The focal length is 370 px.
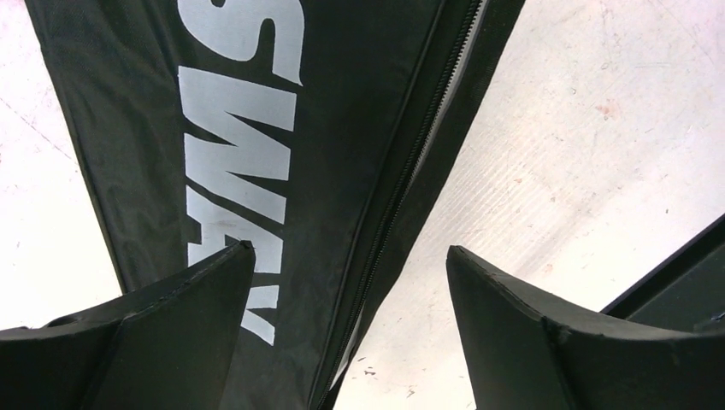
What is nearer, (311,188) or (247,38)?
(247,38)

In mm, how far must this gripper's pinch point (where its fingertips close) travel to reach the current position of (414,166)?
65

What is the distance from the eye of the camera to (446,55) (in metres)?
0.162

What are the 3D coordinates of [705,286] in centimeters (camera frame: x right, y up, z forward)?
(24.8, -5.5, 26.3)

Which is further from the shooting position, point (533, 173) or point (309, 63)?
point (533, 173)

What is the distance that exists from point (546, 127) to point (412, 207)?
0.080 meters

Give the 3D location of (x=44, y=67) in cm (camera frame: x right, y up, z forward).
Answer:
(-12.8, 5.7, 14.8)

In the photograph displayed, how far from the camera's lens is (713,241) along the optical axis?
243 millimetres

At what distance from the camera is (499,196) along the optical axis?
0.205 m

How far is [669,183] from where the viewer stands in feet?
0.704

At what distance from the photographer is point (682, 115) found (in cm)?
19.4

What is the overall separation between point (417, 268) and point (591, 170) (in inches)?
4.39

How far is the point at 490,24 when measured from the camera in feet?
0.528

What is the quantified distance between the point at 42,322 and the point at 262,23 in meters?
0.207

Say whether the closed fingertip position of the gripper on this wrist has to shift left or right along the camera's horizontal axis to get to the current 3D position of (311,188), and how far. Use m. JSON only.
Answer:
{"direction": "left", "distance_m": 0.020}

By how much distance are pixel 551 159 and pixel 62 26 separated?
229mm

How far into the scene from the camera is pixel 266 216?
7.60 inches

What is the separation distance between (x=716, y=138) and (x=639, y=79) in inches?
2.66

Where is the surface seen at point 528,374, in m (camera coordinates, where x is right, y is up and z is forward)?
(0.035, -0.034, 0.077)

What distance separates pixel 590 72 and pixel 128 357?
0.211 m

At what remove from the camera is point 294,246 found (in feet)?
0.669

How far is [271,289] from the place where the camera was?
0.217 metres

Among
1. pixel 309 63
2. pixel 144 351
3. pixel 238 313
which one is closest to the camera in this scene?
pixel 144 351

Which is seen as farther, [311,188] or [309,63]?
[311,188]

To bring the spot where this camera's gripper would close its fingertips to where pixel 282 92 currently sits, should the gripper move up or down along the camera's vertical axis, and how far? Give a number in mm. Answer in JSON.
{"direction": "up", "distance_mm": 69}

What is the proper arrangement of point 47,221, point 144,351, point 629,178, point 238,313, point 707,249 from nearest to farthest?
point 144,351 → point 238,313 → point 47,221 → point 629,178 → point 707,249

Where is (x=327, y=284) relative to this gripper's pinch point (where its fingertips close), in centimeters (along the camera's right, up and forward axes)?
(-1.5, -2.7, 6.9)
